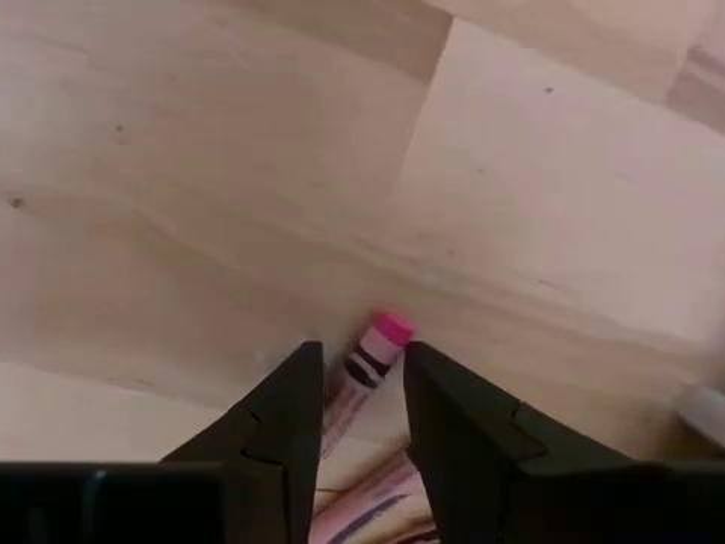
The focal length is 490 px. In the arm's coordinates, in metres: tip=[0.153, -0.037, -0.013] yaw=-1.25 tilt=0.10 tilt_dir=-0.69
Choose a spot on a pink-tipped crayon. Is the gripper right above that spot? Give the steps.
Pink-tipped crayon: pixel (369, 355)
Spot straight below the gripper: (369, 359)
Error right in the image ≈ 0.000 m
Error up in the image ≈ 0.002 m
Image right, in the arm's axes = (cos(yaw), sin(yaw)) = (cos(-1.25), sin(-1.25)) = (0.315, -0.949)
Image up, in the arm's axes = (-sin(yaw), cos(yaw)) = (0.949, 0.315)
Move = error right × image right + error up × image up = 0.000 × (0.315, -0.949) + 0.002 × (0.949, 0.315) = (0.002, 0.001) m
New position = tip + move = (0.153, -0.037) + (0.002, 0.001) = (0.155, -0.036) m
Distance to move = √(0.002² + 0.001²) = 0.002 m
Lined up (within 0.02 m)? 0.002 < 0.02, so yes
